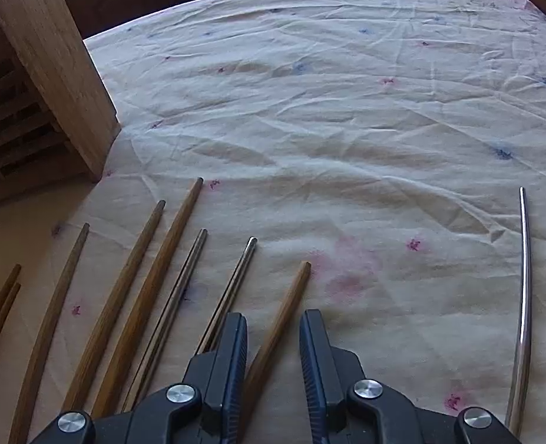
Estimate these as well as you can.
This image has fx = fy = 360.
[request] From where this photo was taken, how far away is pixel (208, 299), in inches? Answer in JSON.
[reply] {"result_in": 5.5}
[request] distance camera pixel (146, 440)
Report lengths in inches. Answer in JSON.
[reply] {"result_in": 2.3}
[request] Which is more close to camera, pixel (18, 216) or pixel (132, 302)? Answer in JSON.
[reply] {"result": "pixel (132, 302)"}
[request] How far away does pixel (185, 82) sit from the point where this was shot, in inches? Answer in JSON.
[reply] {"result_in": 10.1}
